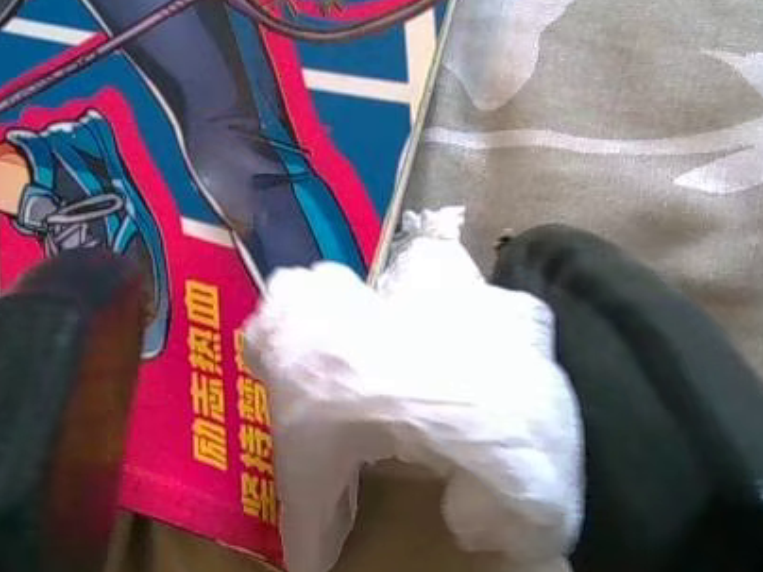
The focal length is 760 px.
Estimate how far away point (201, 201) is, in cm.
11.8
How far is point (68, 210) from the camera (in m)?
0.123
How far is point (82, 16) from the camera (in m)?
0.122
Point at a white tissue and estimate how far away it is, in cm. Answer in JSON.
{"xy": [412, 393], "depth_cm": 7.0}
